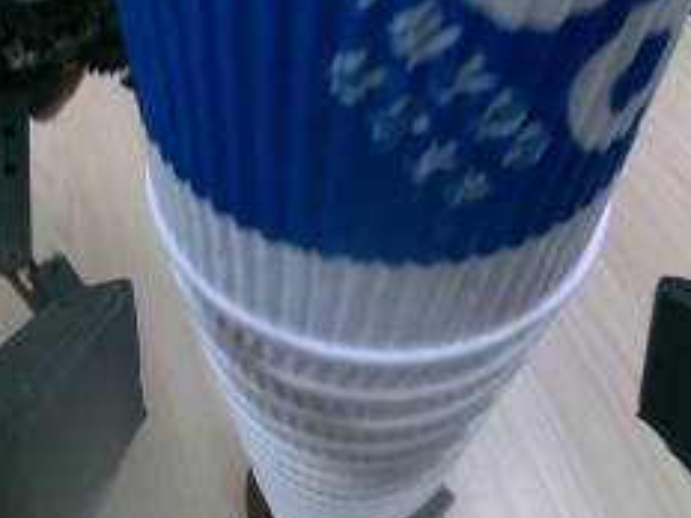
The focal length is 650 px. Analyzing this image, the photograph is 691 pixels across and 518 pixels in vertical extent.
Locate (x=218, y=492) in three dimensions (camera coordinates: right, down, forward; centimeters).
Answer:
(-7.1, 13.0, 35.6)

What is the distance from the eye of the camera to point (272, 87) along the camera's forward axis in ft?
0.207

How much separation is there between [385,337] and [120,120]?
1.502ft

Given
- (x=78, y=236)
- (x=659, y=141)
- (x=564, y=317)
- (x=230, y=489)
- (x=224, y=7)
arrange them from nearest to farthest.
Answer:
(x=224, y=7), (x=230, y=489), (x=564, y=317), (x=78, y=236), (x=659, y=141)

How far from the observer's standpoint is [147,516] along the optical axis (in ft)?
1.144

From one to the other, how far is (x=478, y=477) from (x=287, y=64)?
1.116 feet

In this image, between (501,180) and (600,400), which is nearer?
(501,180)

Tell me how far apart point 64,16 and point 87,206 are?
308 mm

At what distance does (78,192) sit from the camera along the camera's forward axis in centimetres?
46.2

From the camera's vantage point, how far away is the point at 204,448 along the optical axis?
0.368 meters

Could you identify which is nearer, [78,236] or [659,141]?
[78,236]

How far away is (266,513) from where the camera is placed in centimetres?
33.6

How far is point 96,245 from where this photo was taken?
1.441 feet

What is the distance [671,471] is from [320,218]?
36.2 centimetres

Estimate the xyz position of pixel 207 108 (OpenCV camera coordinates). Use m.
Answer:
(-0.015, -0.016, 0.069)

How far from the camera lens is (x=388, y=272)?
8.0 cm

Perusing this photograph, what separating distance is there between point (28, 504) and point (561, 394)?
363mm

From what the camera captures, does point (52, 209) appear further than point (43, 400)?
Yes

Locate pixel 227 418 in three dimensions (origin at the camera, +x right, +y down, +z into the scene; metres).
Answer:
(-0.069, 0.094, 0.377)

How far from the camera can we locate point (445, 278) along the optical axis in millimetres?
82

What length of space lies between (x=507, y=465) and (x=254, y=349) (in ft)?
0.985

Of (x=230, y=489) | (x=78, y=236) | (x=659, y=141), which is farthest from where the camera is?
(x=659, y=141)

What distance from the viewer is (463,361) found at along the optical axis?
98 mm
